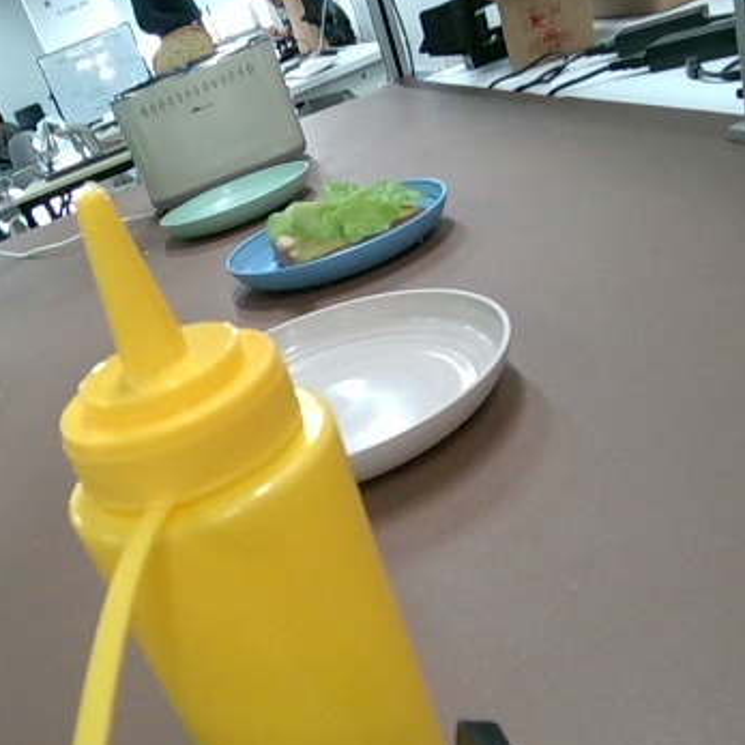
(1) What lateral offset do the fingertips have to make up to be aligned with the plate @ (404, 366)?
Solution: 0.085 m right, more or less.
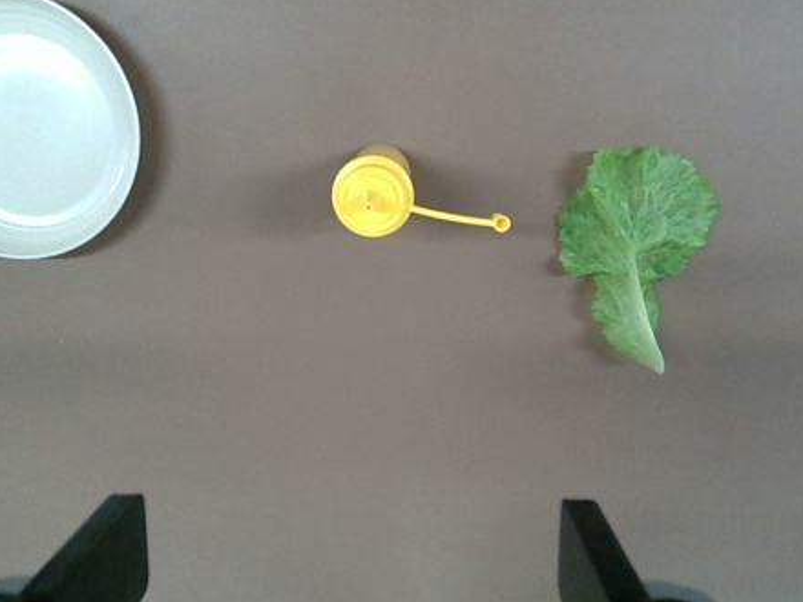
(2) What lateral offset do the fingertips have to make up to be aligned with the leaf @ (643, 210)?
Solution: 0.193 m right, more or less.
